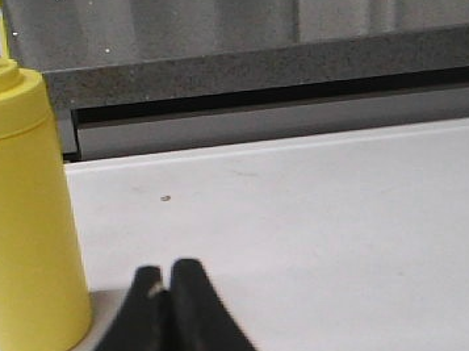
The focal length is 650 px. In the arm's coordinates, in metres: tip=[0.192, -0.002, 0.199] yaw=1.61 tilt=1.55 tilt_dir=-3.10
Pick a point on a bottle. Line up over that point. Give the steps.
Bottle: at (13, 216)
Where the gripper would land: below the picture
Gap right in the picture ~ -0.095 m
Gap up in the picture ~ 0.199 m
Picture right, in the arm's axes = (cos(yaw), sin(yaw)) = (cos(1.61), sin(1.61)) = (-0.039, 0.999)
Picture up, in the arm's axes = (-sin(yaw), cos(yaw)) = (-0.999, -0.039)
Move = gap right * picture right + gap up * picture up = -0.095 * (-0.039, 0.999) + 0.199 * (-0.999, -0.039) = (-0.195, -0.103) m
Target = tip + move = (0.192, -0.002) + (-0.195, -0.103) = (-0.003, -0.105) m
Distance to move = sqrt((-0.195)**2 + (-0.103)**2) = 0.221 m
Lined up already (within 0.02 m)? 0.221 >= 0.02, so no
